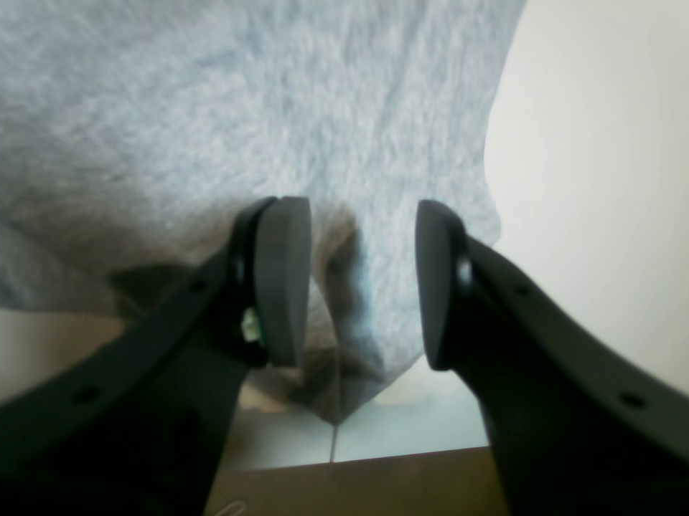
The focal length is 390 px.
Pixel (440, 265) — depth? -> About 8.6 centimetres.
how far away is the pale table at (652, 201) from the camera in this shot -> About 18.1 centimetres.
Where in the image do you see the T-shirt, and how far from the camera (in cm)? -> (148, 130), 10.9 centimetres
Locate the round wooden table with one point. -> I don't see any round wooden table in this image.
